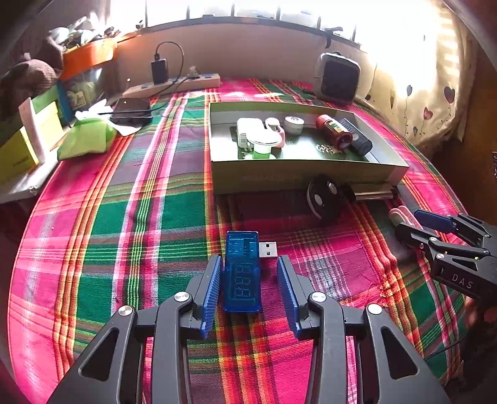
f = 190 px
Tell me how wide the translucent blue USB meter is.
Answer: 2.2cm wide.
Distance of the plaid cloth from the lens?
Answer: Somewhere near 14.0cm.
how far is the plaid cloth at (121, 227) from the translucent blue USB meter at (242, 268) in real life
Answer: My estimate is 11.1cm.
